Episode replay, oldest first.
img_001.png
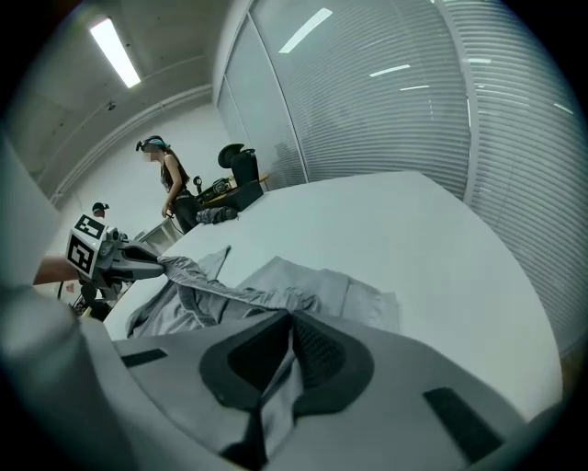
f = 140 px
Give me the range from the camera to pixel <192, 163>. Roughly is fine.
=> 83 inches.
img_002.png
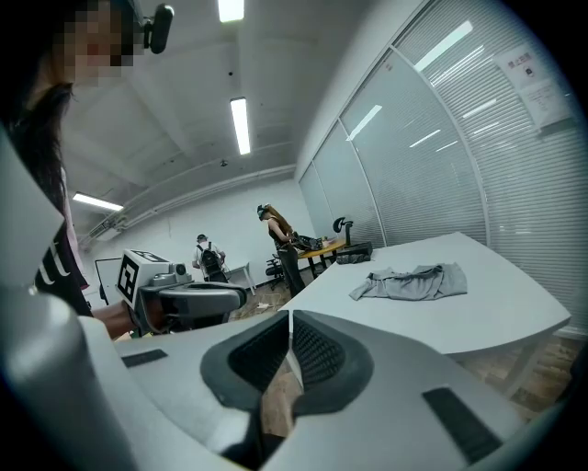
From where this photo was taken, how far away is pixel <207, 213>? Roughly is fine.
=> 123 inches.
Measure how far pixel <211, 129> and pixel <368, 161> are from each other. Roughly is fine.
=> 115 inches.
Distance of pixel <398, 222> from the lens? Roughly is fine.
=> 49 inches.
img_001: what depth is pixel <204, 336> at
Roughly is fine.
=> 2 inches.
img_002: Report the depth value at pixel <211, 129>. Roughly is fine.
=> 82 inches.
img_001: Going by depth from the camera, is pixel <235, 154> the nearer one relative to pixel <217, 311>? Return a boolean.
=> False
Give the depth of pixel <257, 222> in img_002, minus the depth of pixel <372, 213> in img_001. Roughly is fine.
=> 121 inches.
